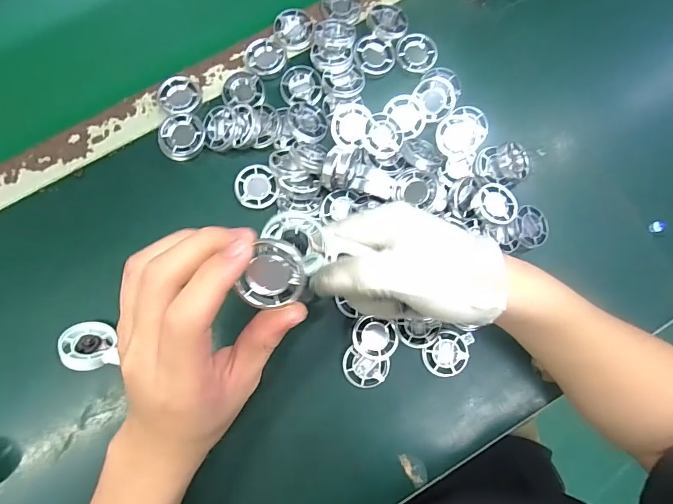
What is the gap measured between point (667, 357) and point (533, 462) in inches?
10.61

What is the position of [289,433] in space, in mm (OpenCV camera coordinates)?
(-41, 160, 359)

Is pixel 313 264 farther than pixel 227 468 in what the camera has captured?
No

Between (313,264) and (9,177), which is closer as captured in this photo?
(313,264)

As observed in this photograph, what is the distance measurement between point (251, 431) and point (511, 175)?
1.060 feet

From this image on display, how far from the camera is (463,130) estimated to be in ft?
1.207

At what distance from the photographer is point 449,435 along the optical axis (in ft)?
1.153

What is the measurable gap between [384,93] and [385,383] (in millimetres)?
271

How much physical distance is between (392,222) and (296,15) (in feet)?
0.864

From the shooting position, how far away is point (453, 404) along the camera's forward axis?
0.353m

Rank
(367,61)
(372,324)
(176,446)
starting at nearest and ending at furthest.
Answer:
(176,446)
(372,324)
(367,61)

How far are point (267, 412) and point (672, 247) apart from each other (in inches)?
16.23

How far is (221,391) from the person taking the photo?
0.213 meters

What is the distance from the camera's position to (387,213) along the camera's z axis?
25.4cm

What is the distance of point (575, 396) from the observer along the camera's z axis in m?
0.320

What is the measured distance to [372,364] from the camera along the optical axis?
0.349 meters

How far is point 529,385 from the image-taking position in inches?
14.15

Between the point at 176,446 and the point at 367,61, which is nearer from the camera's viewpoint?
the point at 176,446

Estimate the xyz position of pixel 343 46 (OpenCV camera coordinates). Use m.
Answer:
(0.007, -0.192, 0.379)

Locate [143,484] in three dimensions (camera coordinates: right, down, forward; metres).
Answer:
(-0.110, 0.133, 0.234)

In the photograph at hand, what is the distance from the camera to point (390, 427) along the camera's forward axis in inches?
13.79

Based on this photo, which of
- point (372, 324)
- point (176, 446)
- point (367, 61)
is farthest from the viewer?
point (367, 61)

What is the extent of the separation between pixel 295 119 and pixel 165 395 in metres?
0.259
